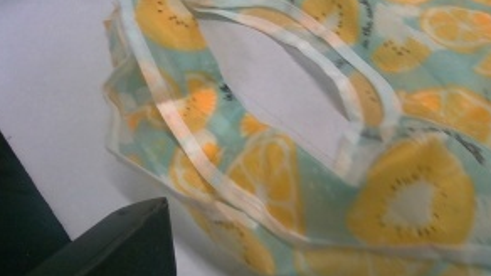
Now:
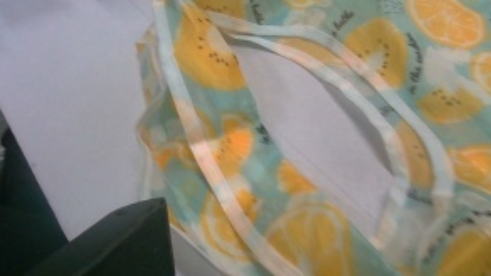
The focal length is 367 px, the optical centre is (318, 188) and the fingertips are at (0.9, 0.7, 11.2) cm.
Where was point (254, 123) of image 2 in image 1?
[217, 83]
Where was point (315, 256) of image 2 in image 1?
[268, 179]
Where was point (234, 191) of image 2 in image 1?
[200, 143]
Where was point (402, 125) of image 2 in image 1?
[355, 74]
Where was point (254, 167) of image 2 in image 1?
[219, 122]
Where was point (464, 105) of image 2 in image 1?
[413, 53]
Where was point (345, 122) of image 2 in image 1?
[304, 78]
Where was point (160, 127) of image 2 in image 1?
[129, 94]
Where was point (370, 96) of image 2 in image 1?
[326, 52]
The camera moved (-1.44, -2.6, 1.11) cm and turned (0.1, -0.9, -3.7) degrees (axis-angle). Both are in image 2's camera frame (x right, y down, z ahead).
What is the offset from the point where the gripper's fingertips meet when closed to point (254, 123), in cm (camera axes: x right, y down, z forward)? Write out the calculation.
Same point in image 1: (217, 83)
Lens distortion: small
Corrected for the turn = (217, 83) rotated by (-0.1, 0.9, 3.7) degrees = (230, 78)
Disparity in y = 78 - 123 = -45 px
Pixels from centre = 78 - 188 = -110 px
Depth = (focal length * move down - pixels from centre * move ahead) / disparity = (367 * (-2.6) - (-110) * 1.11) / (-45) = (-954.2 - (-122.1)) / (-45) = -832.1 / (-45) = 18.5 cm
Right of the camera = (x - centre x) * depth / focal length = (254 - 318) * 18.5 / 367 = -3.2 cm
Down from the camera = (y - centre y) * depth / focal length = (123 - 188) * 18.5 / 367 = -3.3 cm
From the fingertips = (right, down, depth) - fingertips = (-3.2, -3.3, 18.5) - (0.9, 0.7, 11.2) = (-4.1, -4.0, 7.3) cm
Would the fingertips close on that exact spot? no
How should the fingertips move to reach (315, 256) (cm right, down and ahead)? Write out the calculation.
Same point in image 1: (268, 179)
Lens distortion: small
Corrected for the turn = (268, 179) rotated by (-0.1, 0.9, 3.7) degrees = (275, 177)
Disparity in y = 177 - 256 = -79 px
Pixels from centre = 177 - 188 = -11 px
Depth = (focal length * move down - pixels from centre * move ahead) / disparity = (367 * (-2.6) - (-11) * 1.11) / (-79) = (-954.2 - (-12.21)) / (-79) = -941.99 / (-79) = 11.9 cm
Right of the camera = (x - centre x) * depth / focal length = (315 - 318) * 11.9 / 367 = -0.1 cm
Down from the camera = (y - centre y) * depth / focal length = (256 - 188) * 11.9 / 367 = 2.2 cm
From the fingertips = (right, down, depth) - fingertips = (-0.1, 2.2, 11.9) - (0.9, 0.7, 11.2) = (-1.0, 1.5, 0.7) cm
Would the fingertips close on that exact spot? maybe
